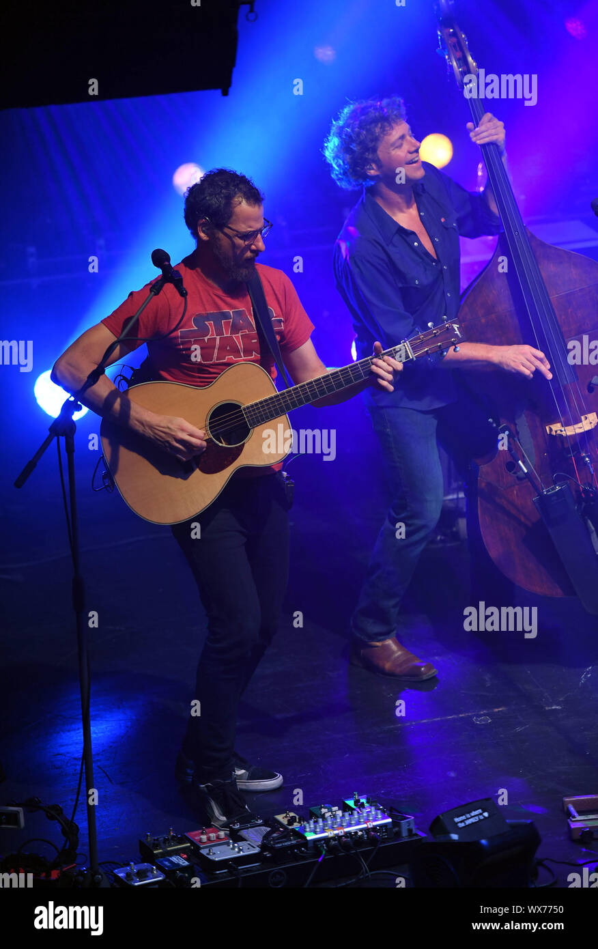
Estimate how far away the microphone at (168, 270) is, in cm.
297.1
